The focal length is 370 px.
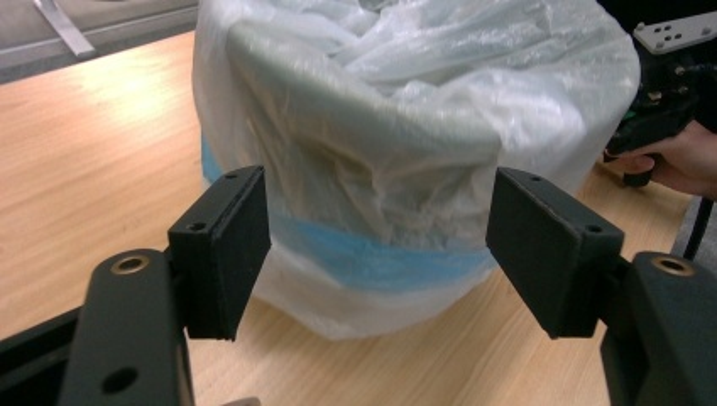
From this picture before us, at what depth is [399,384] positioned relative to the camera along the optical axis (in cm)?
25.9

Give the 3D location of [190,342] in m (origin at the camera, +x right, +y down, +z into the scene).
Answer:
(-0.117, 0.097, 0.254)

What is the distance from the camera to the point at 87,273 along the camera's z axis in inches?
10.72

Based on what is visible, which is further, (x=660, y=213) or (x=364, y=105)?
(x=660, y=213)

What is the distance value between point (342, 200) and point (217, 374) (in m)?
0.17

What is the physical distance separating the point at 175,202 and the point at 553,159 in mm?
299

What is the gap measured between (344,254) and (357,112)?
0.08m

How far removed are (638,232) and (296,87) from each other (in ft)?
1.35

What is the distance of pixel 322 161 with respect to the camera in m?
0.15

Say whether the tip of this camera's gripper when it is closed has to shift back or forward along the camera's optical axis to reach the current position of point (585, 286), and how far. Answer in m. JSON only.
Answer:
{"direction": "back", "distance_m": 0.030}

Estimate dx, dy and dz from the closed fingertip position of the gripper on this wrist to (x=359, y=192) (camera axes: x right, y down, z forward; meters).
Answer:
(-0.004, 0.000, 0.047)

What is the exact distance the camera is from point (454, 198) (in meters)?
0.15

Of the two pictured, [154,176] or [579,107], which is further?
[154,176]

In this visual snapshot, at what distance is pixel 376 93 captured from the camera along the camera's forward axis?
0.13 metres

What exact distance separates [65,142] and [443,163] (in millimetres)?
375

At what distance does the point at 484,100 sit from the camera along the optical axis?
13.8 centimetres

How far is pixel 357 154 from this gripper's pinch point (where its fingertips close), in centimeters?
3.4

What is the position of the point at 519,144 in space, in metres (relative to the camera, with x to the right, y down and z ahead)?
(0.058, -0.021, 0.131)

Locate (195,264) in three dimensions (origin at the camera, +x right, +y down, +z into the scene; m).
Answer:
(-0.034, 0.013, 0.075)

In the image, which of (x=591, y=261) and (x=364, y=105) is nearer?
(x=591, y=261)

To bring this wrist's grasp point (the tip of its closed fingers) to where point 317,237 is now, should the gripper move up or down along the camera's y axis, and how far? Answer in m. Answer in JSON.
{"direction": "down", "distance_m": 0.022}

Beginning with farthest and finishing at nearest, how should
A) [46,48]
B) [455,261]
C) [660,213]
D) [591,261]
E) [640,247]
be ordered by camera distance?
1. [46,48]
2. [660,213]
3. [640,247]
4. [455,261]
5. [591,261]

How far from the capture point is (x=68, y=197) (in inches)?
12.15

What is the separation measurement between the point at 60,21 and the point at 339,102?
185.0cm

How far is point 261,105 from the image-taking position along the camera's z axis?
149 millimetres

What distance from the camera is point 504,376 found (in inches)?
10.76

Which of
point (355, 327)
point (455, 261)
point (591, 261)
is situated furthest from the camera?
point (355, 327)
